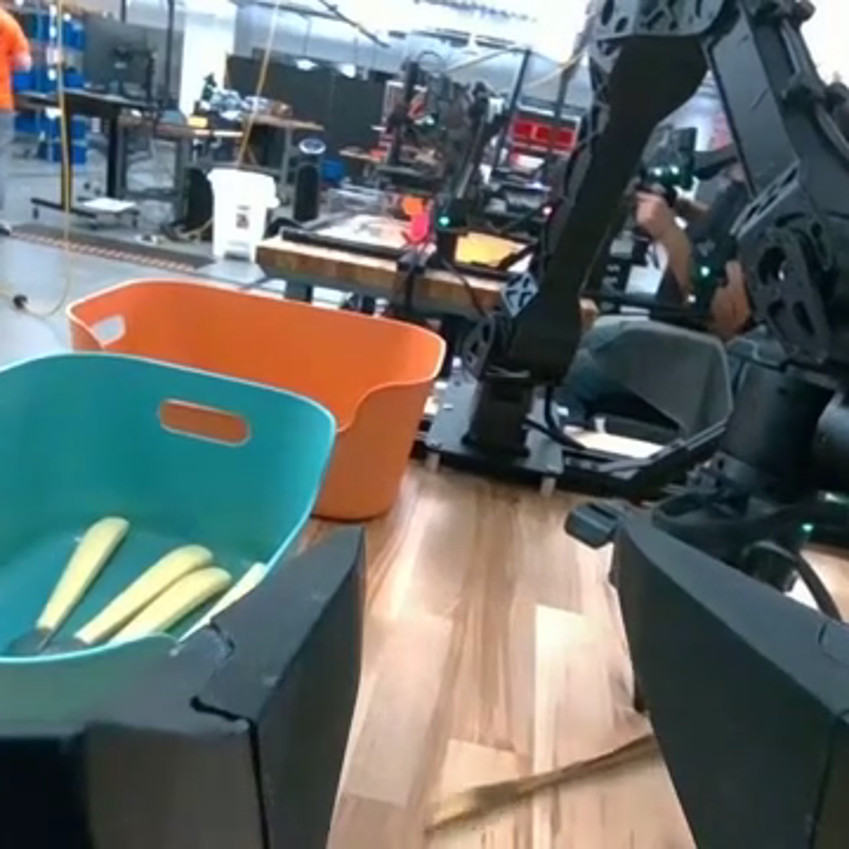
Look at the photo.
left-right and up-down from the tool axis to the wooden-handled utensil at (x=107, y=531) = left by 0.213 metres, down by 0.167 metres
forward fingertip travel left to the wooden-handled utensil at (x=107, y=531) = 0.329 metres
